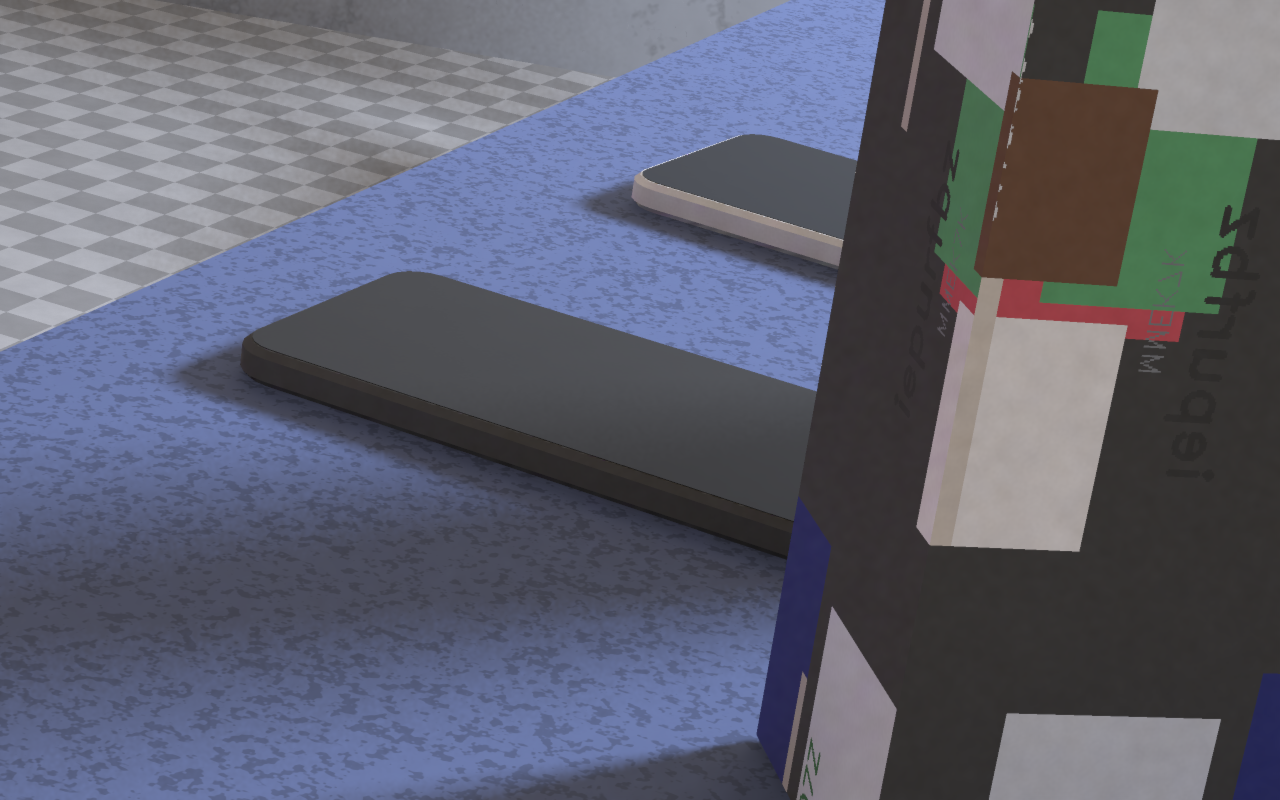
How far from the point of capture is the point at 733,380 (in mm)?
652

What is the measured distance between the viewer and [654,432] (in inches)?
24.23

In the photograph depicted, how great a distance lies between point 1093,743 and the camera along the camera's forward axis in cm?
45.1

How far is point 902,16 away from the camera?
1.493 feet

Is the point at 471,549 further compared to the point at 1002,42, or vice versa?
the point at 471,549

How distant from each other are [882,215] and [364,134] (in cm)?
281.2

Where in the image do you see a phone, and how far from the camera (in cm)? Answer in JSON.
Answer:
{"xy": [553, 400], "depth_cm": 62.4}

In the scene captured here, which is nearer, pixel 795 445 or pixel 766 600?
pixel 766 600

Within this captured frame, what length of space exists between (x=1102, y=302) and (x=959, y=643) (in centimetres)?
5.6

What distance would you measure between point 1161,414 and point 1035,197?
41 millimetres

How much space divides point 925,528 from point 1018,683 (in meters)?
0.030

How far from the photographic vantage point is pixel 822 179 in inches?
31.95

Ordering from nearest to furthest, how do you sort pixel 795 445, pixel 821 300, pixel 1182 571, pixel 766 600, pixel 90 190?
pixel 1182 571 < pixel 766 600 < pixel 795 445 < pixel 821 300 < pixel 90 190

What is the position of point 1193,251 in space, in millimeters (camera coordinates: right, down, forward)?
(79, -21, 422)

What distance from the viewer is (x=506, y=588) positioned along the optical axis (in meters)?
0.552

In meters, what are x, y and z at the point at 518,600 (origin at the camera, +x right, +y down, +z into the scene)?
(-0.023, 0.037, 0.548)

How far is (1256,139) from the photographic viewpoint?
418mm

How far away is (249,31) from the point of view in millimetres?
3579
